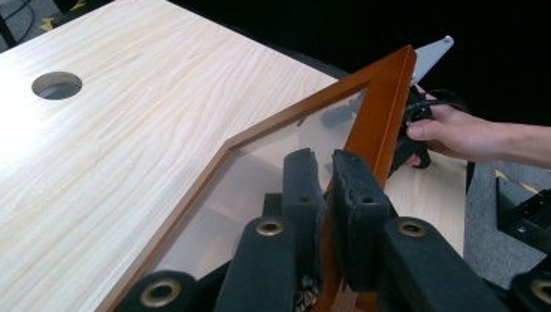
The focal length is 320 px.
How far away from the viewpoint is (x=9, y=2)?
5.015 ft

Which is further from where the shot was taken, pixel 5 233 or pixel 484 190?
pixel 484 190

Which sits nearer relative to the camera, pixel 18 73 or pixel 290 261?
pixel 290 261

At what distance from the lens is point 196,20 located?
546mm

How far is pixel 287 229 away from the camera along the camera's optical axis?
0.073m

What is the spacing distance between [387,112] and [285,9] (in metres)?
0.626

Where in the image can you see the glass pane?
[266,179]

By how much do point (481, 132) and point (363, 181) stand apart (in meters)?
0.343

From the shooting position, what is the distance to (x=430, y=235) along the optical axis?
6.9 cm

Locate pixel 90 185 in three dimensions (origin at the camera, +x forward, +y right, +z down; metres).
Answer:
(0.327, -0.183, 0.030)

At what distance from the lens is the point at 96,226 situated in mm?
305

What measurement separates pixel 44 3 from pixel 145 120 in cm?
166.1

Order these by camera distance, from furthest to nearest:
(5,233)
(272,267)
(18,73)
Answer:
1. (18,73)
2. (5,233)
3. (272,267)

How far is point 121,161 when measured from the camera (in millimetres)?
351

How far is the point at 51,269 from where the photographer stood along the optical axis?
0.275 m

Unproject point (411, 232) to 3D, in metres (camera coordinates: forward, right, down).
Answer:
(0.072, 0.031, 0.017)

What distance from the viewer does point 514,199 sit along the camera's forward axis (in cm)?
152.4

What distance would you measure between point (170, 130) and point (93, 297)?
19.3 cm
